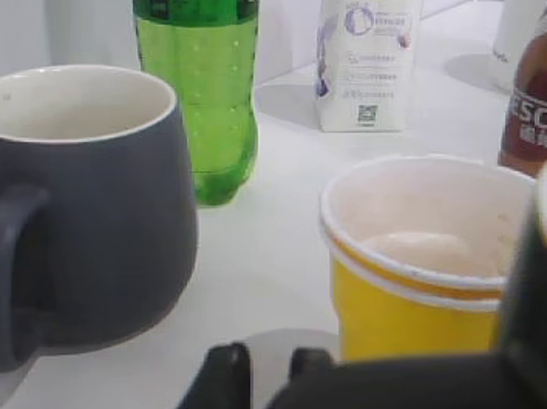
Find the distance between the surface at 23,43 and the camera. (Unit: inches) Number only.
15.5
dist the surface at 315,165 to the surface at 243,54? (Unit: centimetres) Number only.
9.6
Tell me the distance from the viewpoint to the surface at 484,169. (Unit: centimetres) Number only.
24.5
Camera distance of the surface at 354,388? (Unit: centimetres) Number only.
7.4
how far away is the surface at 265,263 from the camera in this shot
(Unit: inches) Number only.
13.4
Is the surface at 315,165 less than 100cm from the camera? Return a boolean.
true
